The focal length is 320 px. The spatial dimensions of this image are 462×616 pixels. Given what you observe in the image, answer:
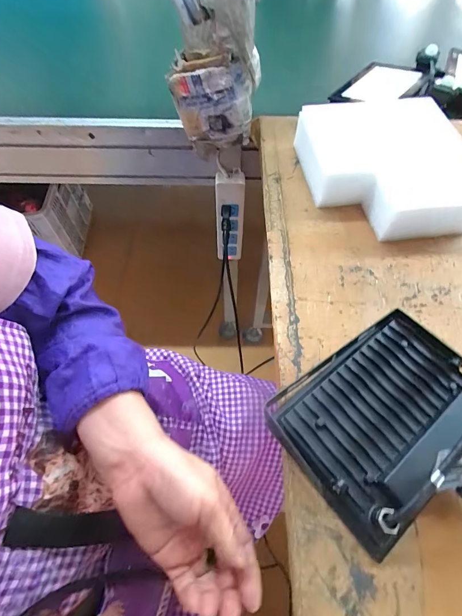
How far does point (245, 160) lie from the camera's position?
64.1cm

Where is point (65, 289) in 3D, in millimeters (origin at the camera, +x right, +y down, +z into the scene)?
(-152, -17, 300)

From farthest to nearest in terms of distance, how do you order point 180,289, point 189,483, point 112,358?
point 180,289, point 112,358, point 189,483

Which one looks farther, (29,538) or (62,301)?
(62,301)

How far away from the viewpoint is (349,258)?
39.4 cm

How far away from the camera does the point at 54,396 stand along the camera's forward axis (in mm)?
288

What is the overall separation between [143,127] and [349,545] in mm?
658

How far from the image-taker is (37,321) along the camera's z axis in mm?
296

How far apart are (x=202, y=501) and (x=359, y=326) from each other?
23.3cm

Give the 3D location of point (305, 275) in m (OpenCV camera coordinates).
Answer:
(0.089, -0.039, 0.384)

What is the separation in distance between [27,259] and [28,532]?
21.0cm

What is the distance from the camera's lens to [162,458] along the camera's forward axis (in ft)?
0.826

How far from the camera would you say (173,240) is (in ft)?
5.551

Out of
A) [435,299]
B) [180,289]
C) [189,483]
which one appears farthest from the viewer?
[180,289]

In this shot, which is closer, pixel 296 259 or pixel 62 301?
pixel 62 301

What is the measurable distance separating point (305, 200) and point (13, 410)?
1.341 feet

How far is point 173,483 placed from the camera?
245 mm

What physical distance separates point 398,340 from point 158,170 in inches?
21.97

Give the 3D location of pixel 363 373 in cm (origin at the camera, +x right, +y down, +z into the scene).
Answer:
(12.6, 6.2, 30.8)

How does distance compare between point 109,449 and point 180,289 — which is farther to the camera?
point 180,289

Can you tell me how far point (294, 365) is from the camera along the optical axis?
0.330 metres

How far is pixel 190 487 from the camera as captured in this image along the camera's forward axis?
0.800 ft

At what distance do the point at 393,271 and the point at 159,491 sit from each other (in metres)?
0.340
